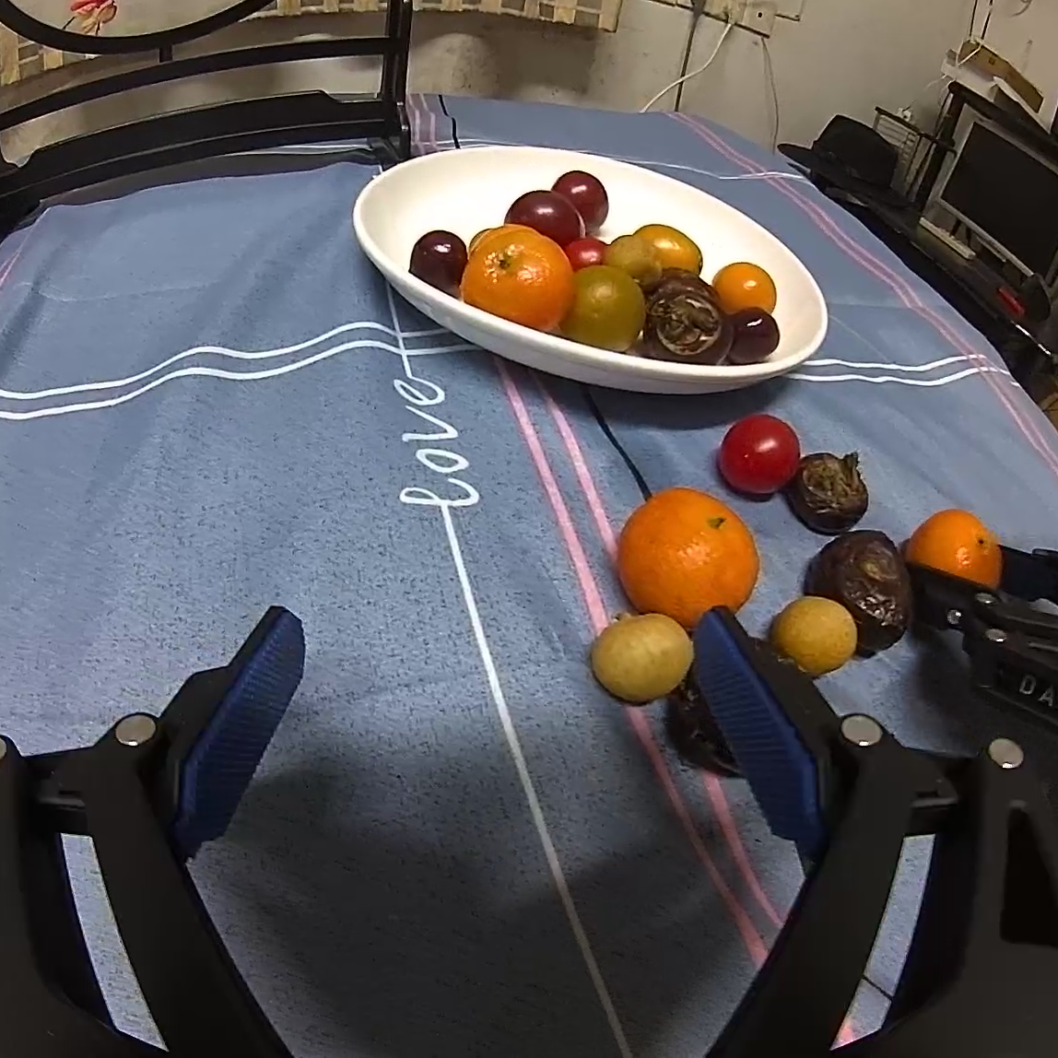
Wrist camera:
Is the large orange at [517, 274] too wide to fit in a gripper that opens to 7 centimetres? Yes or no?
No.
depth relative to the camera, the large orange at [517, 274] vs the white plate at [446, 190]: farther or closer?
Closer.
